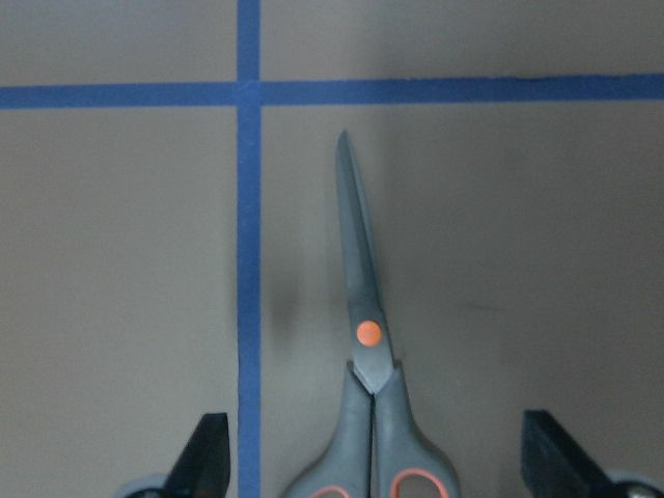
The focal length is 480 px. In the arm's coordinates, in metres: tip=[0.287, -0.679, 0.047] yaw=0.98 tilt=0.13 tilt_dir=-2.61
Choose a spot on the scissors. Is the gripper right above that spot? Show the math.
Scissors: pixel (365, 343)
Where the gripper would land: (375, 388)
Offset right in the image ≈ -0.004 m
Offset up in the image ≈ 0.019 m
Image right, in the arm's axes = (cos(yaw), sin(yaw)) = (cos(0.98), sin(0.98)) = (0.557, 0.830)
Image up, in the arm's axes = (-sin(yaw), cos(yaw)) = (-0.830, 0.557)
Move = offset right × image right + offset up × image up = -0.004 × (0.557, 0.830) + 0.019 × (-0.830, 0.557) = (-0.018, 0.007) m
New position = tip + move = (0.287, -0.679) + (-0.018, 0.007) = (0.269, -0.672) m
Length of the move = √((-0.018)² + 0.007²) = 0.019 m
Lined up (within 0.02 m)? 0.019 < 0.02, so yes
